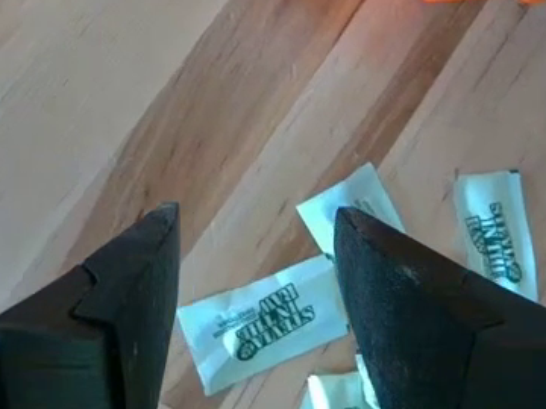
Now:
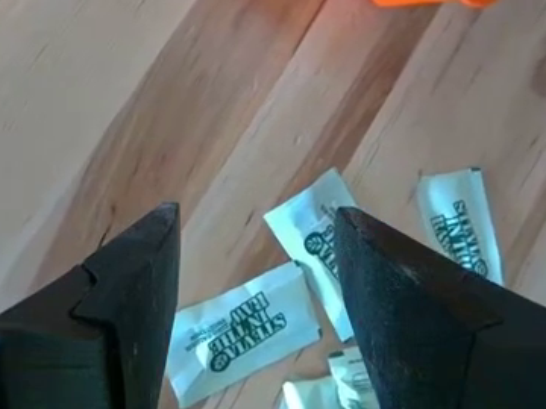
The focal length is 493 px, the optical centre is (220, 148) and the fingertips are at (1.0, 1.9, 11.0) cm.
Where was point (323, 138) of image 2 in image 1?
[360, 132]
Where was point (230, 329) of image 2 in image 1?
[258, 318]
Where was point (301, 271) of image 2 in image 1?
[331, 264]
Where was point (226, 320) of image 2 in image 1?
[255, 309]
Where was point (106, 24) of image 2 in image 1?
[148, 7]
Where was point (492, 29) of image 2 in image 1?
[537, 29]
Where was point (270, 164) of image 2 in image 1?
[305, 156]
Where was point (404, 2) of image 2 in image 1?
out of view
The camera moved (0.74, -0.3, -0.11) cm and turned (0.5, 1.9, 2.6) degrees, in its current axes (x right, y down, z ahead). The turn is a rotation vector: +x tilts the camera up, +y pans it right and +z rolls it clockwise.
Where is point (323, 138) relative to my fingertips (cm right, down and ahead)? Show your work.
Match in image 1: (360, 132)
Lens distortion: small
Corrected for the turn = (360, 132) rotated by (-0.5, -1.9, -2.6) degrees = (342, 131)
Disparity in x = 342 − 323 = 19 px
Pixels from centre = 342 − 220 = 122 px
Depth = (focal length × move right − pixels from centre × move ahead) ÷ disparity = (493 × 0.74 − 122 × (-0.11)) ÷ 19 = (364.82 − (-13.42)) ÷ 19 = 378.24 ÷ 19 = 19.9 cm
Right of the camera = (x − centre x) × depth ÷ focal length = (323 − 220) × 19.9 ÷ 493 = 4.2 cm
Down from the camera = (y − centre y) × depth ÷ focal length = (138 − 148) × 19.9 ÷ 493 = -0.4 cm
From the fingertips = (right, down, depth) − fingertips = (4.2, -0.4, 19.9) − (1.0, 1.9, 11.0) = (3.2, -2.3, 8.9) cm
Between the fingers? no
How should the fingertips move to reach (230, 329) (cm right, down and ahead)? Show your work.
Match in image 1: (258, 318)
Lens distortion: small
Corrected for the turn = (258, 318) rotated by (-0.5, -1.9, -2.6) degrees = (249, 321)
Disparity in x = 249 − 230 = 19 px
Pixels from centre = 249 − 220 = 29 px
Depth = (focal length × move right − pixels from centre × move ahead) ÷ disparity = (493 × 0.74 − 29 × (-0.11)) ÷ 19 = (364.82 − (-3.19)) ÷ 19 = 368.01 ÷ 19 = 19.4 cm
Right of the camera = (x − centre x) × depth ÷ focal length = (230 − 220) × 19.4 ÷ 493 = 0.4 cm
Down from the camera = (y − centre y) × depth ÷ focal length = (329 − 148) × 19.4 ÷ 493 = 7.1 cm
From the fingertips = (right, down, depth) − fingertips = (0.4, 7.1, 19.4) − (1.0, 1.9, 11.0) = (-0.6, 5.2, 8.4) cm
Between the fingers? no
